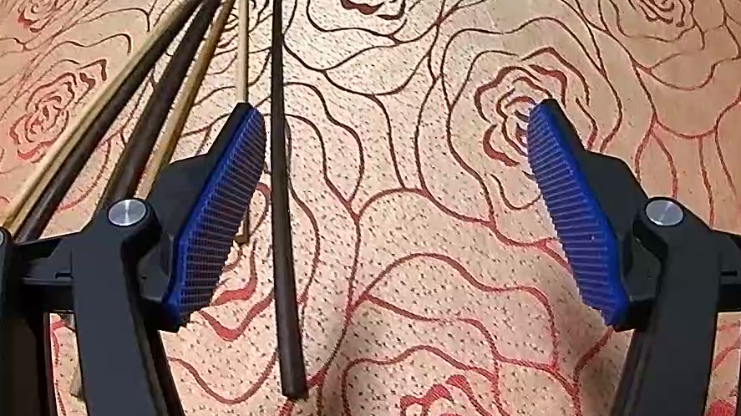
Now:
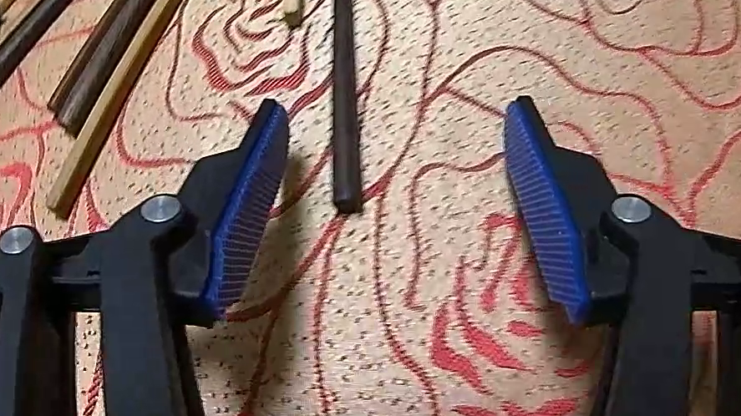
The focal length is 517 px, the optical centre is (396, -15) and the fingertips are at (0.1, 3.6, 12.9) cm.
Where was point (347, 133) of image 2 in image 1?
[290, 334]
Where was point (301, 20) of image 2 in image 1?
[248, 236]
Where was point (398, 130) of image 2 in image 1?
[330, 333]
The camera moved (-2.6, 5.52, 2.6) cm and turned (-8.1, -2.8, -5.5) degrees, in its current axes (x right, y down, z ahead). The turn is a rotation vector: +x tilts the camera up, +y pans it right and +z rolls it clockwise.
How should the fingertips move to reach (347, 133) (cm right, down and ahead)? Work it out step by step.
Same point in image 1: (290, 334)
Lens distortion: too large to triangulate
Depth ≈ 13.3 cm
Right of the camera = (x - centre x) × depth / focal length = (347 - 396) × 13.3 / 517 = -1.3 cm
Down from the camera = (y - centre y) × depth / focal length = (133 - (-15)) × 13.3 / 517 = 3.8 cm
From the fingertips = (right, down, depth) - fingertips = (-1.3, 3.8, 13.3) - (0.1, 3.6, 12.9) = (-1.4, 0.2, 0.4) cm
Would the fingertips close on that exact spot? yes
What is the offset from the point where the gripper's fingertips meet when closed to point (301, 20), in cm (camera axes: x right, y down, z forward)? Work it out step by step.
Same point in image 1: (248, 236)
Lens distortion: too large to triangulate
Depth ≈ 16.9 cm
Right of the camera = (x - centre x) × depth / focal length = (301 - 396) × 16.9 / 517 = -3.1 cm
Down from the camera = (y - centre y) × depth / focal length = (20 - (-15)) × 16.9 / 517 = 1.1 cm
From the fingertips = (right, down, depth) - fingertips = (-3.1, 1.1, 16.9) - (0.1, 3.6, 12.9) = (-3.2, -2.5, 4.0) cm
Would the fingertips close on that exact spot? no
